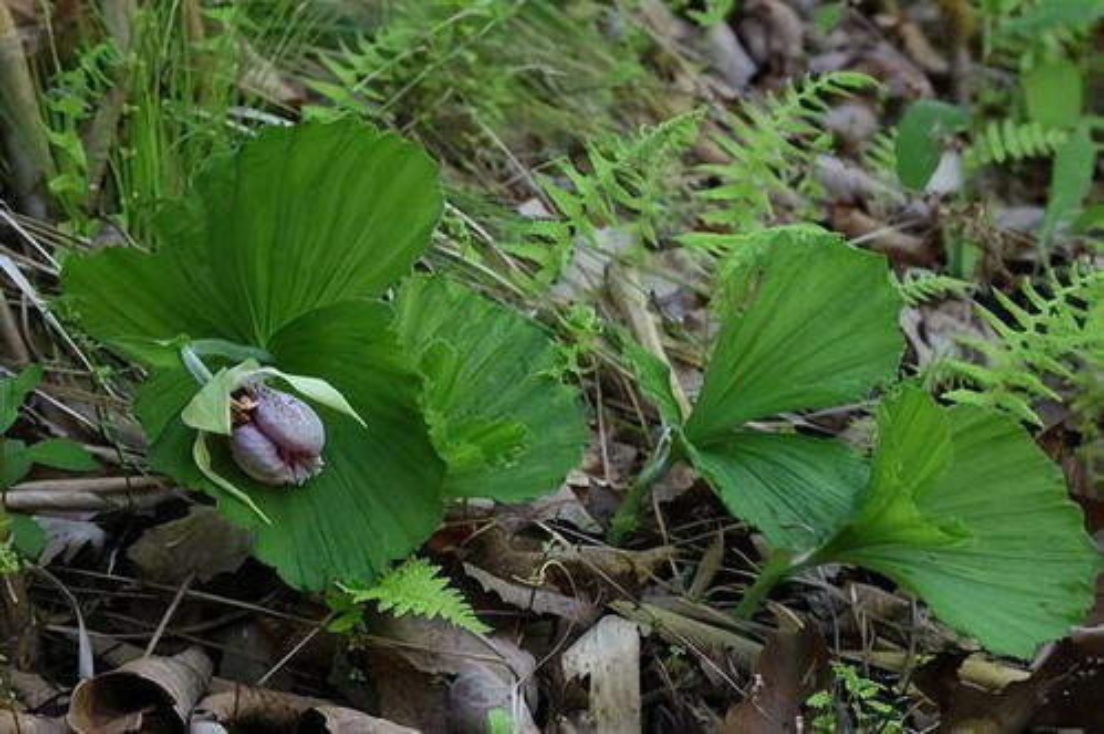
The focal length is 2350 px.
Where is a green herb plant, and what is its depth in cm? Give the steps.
Location: (332, 328)
Endpoints: (164, 208), (532, 496)
Apparent span = √((532 − 164)² + (496 − 208)²) = 467 px
Physical span ≈ 18.6 cm
Distance from the camera = focal length × physical span / apparent span = 2350 × 18.6 / 467 = 93.6 cm
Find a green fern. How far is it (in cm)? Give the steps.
Location: (771, 151)
Endpoints: (691, 244), (839, 71)
Apparent span = √((839 − 691)² + (244 − 71)²) = 228 px
Physical span ≈ 11.8 cm
Distance from the camera = focal length × physical span / apparent span = 2350 × 11.8 / 228 = 121.6 cm
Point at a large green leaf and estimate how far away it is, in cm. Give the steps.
Location: (266, 239)
Endpoints: (80, 315), (434, 169)
Apparent span = √((434 − 80)² + (315 − 169)²) = 383 px
Physical span ≈ 15.3 cm
Distance from the camera = focal length × physical span / apparent span = 2350 × 15.3 / 383 = 93.9 cm
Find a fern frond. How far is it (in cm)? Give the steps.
Location: (607, 195)
Endpoints: (518, 257), (704, 111)
Apparent span = √((704 − 518)² + (257 − 111)²) = 236 px
Physical span ≈ 11.6 cm
Distance from the camera = focal length × physical span / apparent span = 2350 × 11.6 / 236 = 115.5 cm
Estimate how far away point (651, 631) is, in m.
1.016
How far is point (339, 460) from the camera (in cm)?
93.6
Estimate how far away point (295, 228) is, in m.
0.934
